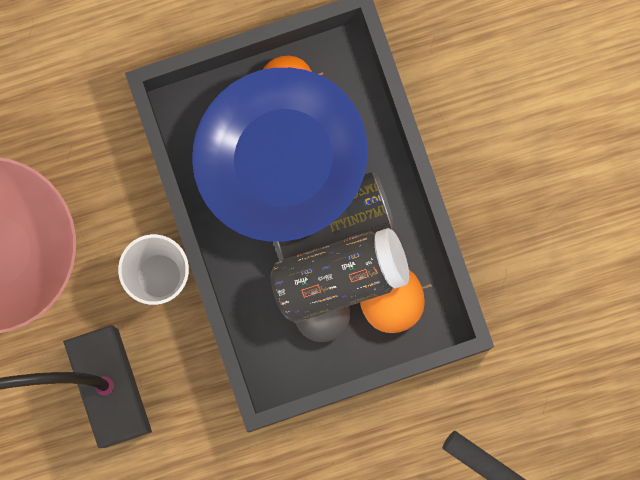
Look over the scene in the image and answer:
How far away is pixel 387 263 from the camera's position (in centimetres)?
244.1

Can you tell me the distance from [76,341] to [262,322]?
0.20 meters

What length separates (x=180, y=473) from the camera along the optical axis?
2.56 m

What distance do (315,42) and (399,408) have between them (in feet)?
1.27

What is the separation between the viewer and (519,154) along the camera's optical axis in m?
2.59

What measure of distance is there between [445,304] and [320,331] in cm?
14.0

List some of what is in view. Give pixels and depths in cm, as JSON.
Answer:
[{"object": "cup", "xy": [153, 269], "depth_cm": 257.5}, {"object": "jar", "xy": [339, 275], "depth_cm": 245.1}]

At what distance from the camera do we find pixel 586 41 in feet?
8.53

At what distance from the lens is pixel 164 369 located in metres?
2.57

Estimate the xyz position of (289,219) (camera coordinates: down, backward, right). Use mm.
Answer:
(-20, -2502, -30)

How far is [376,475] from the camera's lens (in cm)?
256.0

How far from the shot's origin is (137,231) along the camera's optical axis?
2582 mm

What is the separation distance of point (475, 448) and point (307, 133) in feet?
1.18

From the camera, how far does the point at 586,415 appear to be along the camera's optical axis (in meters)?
2.56

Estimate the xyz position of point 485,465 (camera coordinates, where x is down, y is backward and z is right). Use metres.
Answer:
(0.219, -2.443, 0.161)
